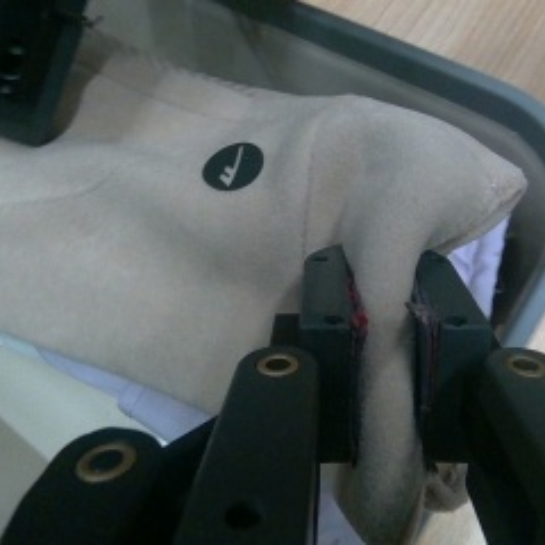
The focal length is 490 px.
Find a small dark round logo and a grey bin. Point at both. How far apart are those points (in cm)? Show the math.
Small dark round logo: at (235, 164), depth ≈ 13.1 cm
Grey bin: at (289, 48), depth ≈ 17.2 cm
Offset across the image ≈ 5.1 cm
Depth offset = 17.2 - 13.1 = 4.1 cm
Distance = √(offset across the image² + depth offset²) = √(5.1² + 4.1²) = 6.5 cm
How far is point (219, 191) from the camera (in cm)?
12.5
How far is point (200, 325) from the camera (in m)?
0.105
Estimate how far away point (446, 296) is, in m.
0.084
